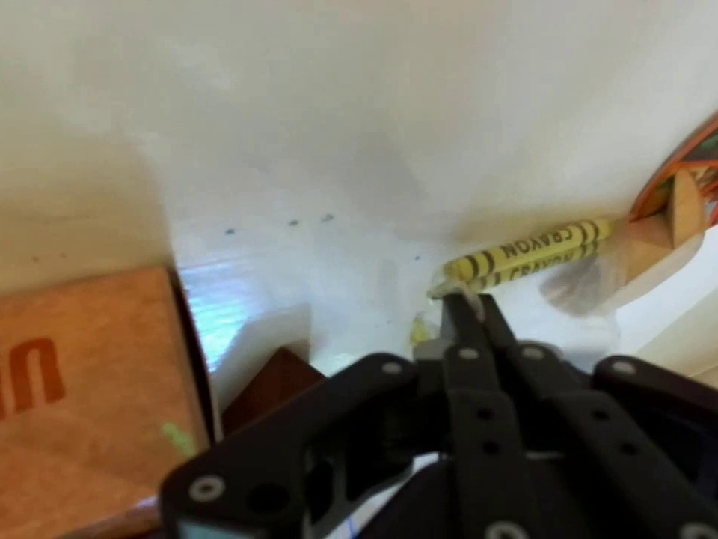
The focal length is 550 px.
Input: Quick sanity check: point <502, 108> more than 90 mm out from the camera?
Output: Yes.
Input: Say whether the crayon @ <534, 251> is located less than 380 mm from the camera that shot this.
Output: Yes.
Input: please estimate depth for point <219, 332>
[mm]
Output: Approx. 164 mm.
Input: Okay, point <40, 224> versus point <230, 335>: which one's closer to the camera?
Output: Point <40, 224>.
